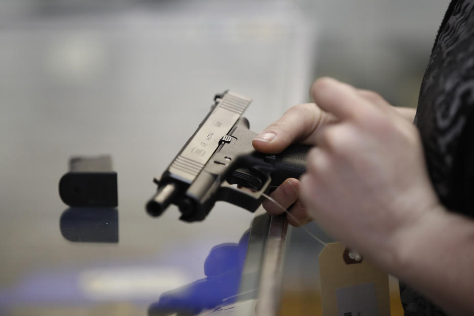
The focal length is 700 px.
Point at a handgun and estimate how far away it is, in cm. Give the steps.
Position in the image: (223, 164)
Edge pixels: (146, 204), (309, 146)
Size in pixels = √((309 − 146)² + (204 − 146)²) = 173 px
Actual size ≈ 13.7 cm
Distance from the camera = focal length × actual size ÷ size in pixels = 700 × 13.7 ÷ 173 = 55.4 cm
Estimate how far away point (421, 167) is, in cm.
42.7
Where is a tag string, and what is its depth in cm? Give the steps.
Position in the image: (293, 218)
Edge pixels: (262, 193), (326, 245)
Size in pixels = √((326 − 262)² + (245 − 193)²) = 82 px
Actual size ≈ 6.5 cm
Distance from the camera = focal length × actual size ÷ size in pixels = 700 × 6.5 ÷ 82 = 55.5 cm
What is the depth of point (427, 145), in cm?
43.5
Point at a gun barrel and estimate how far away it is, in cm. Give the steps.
Position in the image: (161, 199)
Edge pixels: (149, 214), (174, 183)
Size in pixels = √((174 − 149)² + (214 − 183)²) = 40 px
Actual size ≈ 2.7 cm
Distance from the camera = focal length × actual size ÷ size in pixels = 700 × 2.7 ÷ 40 = 47.3 cm
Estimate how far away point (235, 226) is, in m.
0.58
